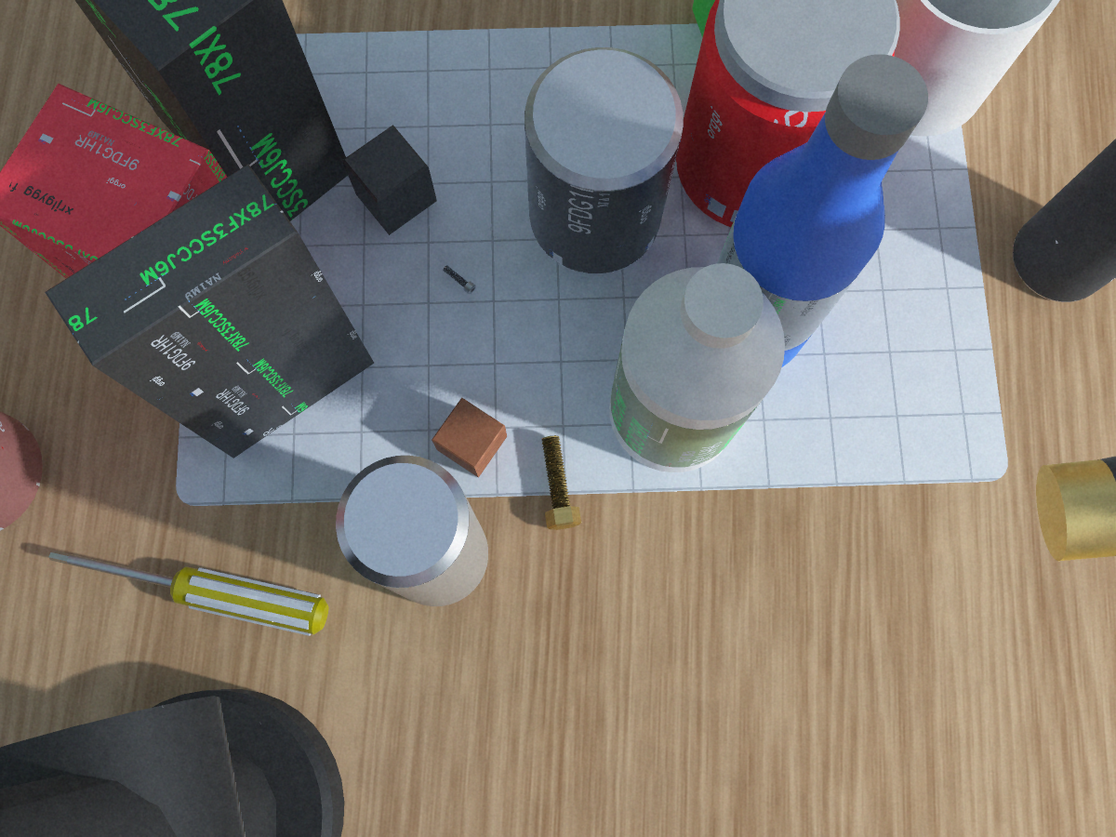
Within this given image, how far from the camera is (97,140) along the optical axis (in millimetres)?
446

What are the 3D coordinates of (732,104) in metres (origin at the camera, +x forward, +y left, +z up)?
(0.468, -0.080, 0.143)

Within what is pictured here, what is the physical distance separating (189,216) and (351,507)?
0.419 ft

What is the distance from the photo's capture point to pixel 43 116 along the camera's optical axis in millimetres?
449

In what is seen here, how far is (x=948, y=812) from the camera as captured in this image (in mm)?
505

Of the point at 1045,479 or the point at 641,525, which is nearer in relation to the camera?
the point at 1045,479

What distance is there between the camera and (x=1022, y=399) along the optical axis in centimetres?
55.5

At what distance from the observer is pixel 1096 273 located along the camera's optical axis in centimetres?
52.5

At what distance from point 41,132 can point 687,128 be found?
1.007 feet

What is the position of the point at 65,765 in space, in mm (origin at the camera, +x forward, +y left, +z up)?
(346, 166, -117)

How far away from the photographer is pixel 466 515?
1.337ft

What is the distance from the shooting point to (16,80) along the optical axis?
599 millimetres

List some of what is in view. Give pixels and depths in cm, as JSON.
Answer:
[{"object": "screwdriver", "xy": [226, 594], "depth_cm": 51.0}, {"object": "bolt", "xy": [558, 488], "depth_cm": 53.1}]

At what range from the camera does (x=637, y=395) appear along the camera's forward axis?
0.447 meters

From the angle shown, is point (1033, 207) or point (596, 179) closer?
point (596, 179)

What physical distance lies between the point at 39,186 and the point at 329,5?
241 millimetres

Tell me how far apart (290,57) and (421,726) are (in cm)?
32.7

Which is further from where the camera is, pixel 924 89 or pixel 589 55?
pixel 589 55
